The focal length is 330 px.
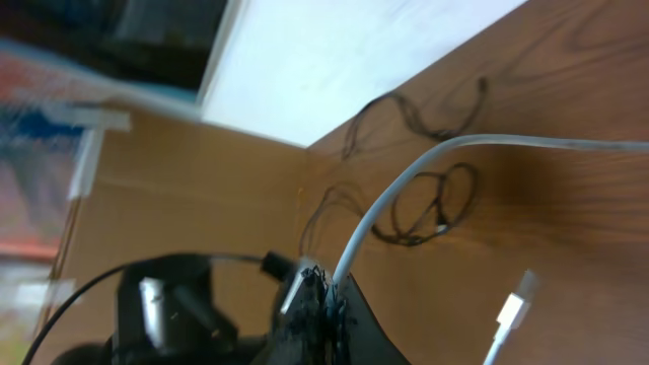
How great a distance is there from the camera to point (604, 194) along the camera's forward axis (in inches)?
13.57

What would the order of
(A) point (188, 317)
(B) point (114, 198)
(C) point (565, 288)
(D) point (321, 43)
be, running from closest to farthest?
1. (A) point (188, 317)
2. (C) point (565, 288)
3. (D) point (321, 43)
4. (B) point (114, 198)

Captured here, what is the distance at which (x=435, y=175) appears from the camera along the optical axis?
0.570 meters

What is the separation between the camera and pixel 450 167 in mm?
543

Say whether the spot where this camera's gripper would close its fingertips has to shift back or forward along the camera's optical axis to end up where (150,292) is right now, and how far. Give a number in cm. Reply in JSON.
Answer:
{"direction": "forward", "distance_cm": 14.1}

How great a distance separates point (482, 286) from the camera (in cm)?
45.0

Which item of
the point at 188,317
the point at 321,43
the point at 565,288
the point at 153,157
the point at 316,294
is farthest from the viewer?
the point at 153,157

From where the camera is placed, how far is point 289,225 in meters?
1.061

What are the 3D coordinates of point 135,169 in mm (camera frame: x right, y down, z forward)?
(-504, -30, 887)

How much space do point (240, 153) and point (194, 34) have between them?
375mm

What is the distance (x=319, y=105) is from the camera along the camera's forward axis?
0.840m

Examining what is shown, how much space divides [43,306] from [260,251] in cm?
52.3

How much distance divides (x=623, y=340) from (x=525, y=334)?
0.094 m

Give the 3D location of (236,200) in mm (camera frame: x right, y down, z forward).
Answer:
(-256, 58, 995)

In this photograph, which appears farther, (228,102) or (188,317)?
(228,102)

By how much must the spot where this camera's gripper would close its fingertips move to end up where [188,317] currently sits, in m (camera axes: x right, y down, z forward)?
(-0.098, 0.067, 0.147)

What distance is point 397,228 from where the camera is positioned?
631 mm

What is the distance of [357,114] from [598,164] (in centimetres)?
56.3

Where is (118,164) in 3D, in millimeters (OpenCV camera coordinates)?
(-542, -43, 871)

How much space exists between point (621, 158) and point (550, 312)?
0.183m

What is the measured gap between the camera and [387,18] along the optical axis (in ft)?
1.761

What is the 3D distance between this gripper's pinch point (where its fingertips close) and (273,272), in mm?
207

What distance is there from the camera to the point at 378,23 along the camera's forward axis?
54.9 cm

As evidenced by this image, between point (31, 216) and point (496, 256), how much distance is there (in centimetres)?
97.8

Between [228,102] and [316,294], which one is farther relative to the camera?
[228,102]

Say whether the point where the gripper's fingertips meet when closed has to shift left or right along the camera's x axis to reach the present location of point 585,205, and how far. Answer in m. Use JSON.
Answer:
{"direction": "right", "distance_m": 0.291}

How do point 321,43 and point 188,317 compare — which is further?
point 321,43
